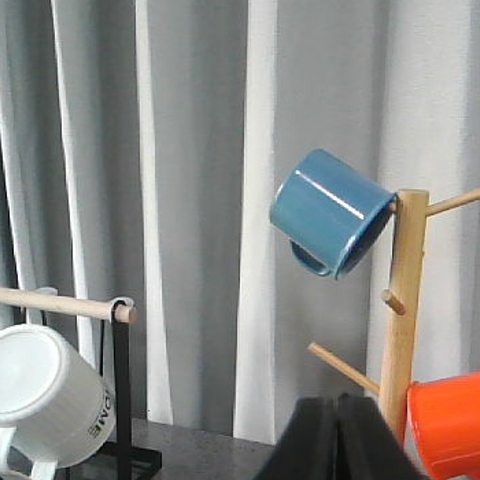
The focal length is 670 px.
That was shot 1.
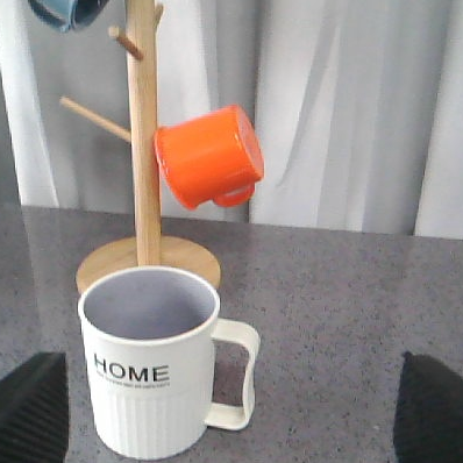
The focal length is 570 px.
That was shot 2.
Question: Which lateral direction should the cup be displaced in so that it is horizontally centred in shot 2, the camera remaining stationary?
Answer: Right

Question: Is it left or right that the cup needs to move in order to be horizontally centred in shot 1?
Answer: Left

